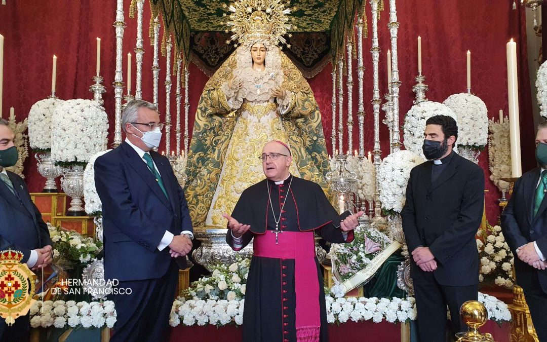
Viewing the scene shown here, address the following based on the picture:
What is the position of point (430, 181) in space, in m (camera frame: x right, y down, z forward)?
(1.04, 0.07, 3.02)

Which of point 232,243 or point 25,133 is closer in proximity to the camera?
point 232,243

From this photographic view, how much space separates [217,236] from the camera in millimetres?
4625

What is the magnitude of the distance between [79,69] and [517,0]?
688cm

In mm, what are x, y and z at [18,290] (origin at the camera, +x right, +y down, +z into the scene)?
(-1346, 628, 2402)

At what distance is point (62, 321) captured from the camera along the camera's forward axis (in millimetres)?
3205

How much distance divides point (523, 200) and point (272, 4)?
3312mm

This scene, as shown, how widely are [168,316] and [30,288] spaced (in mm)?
750

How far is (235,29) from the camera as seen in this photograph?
5.01m

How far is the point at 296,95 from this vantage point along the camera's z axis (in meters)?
4.86

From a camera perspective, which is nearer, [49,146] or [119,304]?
[119,304]

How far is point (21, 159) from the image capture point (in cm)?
659

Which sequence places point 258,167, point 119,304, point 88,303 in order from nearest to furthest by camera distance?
point 119,304
point 88,303
point 258,167

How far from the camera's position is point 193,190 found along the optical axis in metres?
4.87

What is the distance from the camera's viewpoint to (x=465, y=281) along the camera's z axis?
2809mm

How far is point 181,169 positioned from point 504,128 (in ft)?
15.1

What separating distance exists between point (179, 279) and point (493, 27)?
19.8 feet

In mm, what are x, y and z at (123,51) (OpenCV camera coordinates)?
(-2572, -2046, 7820)

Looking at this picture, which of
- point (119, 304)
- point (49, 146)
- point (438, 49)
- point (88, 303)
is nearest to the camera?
point (119, 304)

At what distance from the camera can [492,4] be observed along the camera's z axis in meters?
7.07

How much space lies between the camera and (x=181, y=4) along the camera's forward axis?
6836mm

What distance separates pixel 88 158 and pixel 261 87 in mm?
2271

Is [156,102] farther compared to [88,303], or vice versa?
[156,102]
